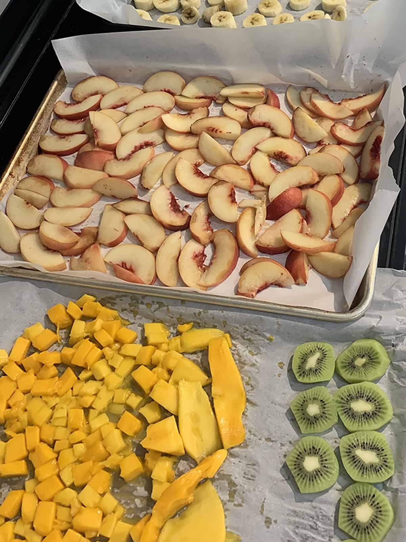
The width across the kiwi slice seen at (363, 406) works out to 0.047 metres.
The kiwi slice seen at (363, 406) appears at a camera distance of 0.631 metres.
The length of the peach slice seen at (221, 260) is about 0.076 metres.
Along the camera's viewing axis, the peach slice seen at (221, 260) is 0.714 metres out.
